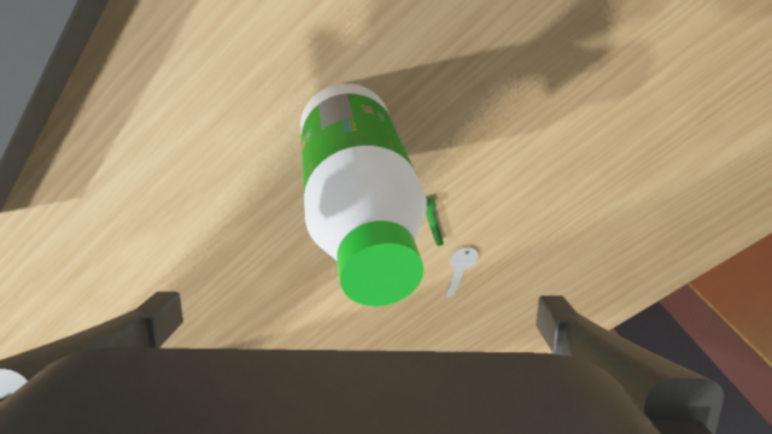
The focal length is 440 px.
the key left or right of hand: right
pre-approach fingertip alignment for the spot at x=39, y=69: left: 12.4 cm, then up: 7.2 cm
the key range from camera: 33.0 cm
Wrist camera up/down from the gripper's centerline toward the spot at x=645, y=162: up
L/R offset from the fingertips to the bolt: right: 3.8 cm
